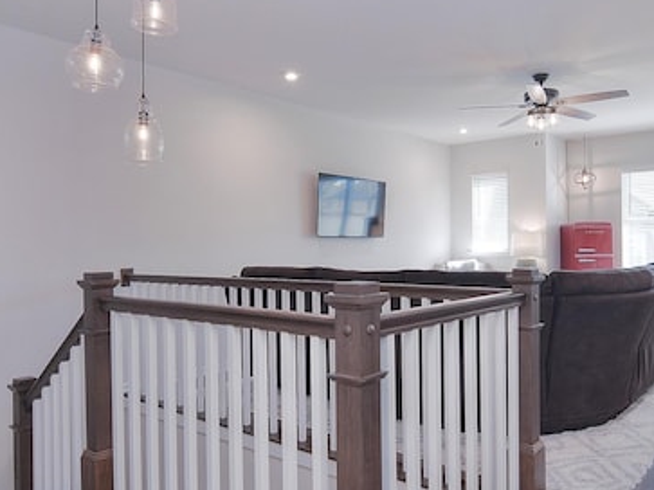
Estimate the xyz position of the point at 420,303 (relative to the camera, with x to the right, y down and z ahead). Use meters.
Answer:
(0.52, 0.32, 3.04)

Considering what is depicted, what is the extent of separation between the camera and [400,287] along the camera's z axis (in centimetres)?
278

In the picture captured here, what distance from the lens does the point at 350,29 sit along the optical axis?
3.92 meters

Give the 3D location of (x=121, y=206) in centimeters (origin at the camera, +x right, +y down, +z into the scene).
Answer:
(-158, -30, 453)

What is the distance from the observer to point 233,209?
5311 mm

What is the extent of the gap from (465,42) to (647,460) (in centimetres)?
302

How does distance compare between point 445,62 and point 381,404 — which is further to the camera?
point 445,62

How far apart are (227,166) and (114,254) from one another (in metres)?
1.34

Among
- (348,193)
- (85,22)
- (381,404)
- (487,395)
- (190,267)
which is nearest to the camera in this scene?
(381,404)

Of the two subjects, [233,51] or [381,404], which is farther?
[233,51]

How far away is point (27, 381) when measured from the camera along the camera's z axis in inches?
131

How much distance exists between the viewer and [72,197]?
425 cm

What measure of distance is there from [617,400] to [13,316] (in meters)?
4.00

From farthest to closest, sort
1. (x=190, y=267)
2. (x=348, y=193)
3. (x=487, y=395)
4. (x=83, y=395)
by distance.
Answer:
(x=348, y=193) → (x=190, y=267) → (x=83, y=395) → (x=487, y=395)

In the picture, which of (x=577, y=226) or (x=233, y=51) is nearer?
(x=233, y=51)

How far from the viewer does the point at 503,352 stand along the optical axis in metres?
2.16

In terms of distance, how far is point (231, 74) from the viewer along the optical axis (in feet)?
16.2

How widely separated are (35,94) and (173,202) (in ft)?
4.15

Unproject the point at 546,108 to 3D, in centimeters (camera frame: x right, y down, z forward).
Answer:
(191, -118, 467)

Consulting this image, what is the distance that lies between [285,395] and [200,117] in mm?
3812

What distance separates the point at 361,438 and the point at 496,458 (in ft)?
2.86

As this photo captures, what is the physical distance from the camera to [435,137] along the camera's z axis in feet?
25.2

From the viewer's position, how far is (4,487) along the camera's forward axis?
386cm
